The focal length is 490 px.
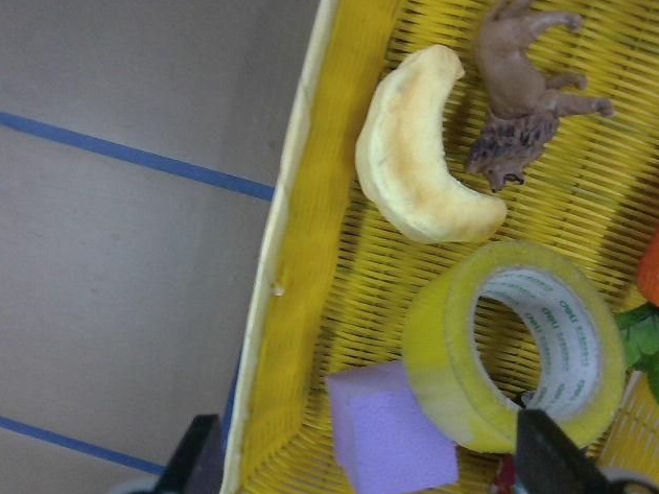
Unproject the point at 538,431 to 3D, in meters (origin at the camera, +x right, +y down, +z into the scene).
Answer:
(0.056, 0.050, 0.131)

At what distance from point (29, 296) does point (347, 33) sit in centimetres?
29.7

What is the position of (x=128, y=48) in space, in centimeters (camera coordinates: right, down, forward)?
(-13.0, -12.8, 31.3)

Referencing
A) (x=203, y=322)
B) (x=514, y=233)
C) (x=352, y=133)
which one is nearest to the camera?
(x=352, y=133)

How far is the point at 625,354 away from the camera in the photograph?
0.871ft

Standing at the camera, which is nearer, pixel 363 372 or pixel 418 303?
pixel 418 303

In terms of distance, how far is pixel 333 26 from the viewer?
0.242 meters

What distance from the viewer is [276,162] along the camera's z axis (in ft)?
1.052

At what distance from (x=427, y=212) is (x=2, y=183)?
0.297 metres

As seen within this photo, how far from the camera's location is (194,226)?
0.337 metres

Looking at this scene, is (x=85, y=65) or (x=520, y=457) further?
(x=85, y=65)

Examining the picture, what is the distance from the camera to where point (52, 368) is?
375 mm

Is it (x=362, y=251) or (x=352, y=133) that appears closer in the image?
(x=352, y=133)

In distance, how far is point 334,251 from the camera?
12.46 inches

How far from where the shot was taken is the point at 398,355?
33.5 cm

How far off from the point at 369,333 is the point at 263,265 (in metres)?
0.106

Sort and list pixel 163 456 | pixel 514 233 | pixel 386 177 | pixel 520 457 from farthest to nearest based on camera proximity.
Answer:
pixel 163 456, pixel 514 233, pixel 386 177, pixel 520 457

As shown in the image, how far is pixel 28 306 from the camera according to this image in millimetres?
364

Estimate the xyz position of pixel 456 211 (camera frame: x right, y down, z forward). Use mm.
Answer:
(73, -20, 279)

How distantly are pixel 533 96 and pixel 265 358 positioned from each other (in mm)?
208

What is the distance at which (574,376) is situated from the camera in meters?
0.274

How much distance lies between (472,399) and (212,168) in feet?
0.708
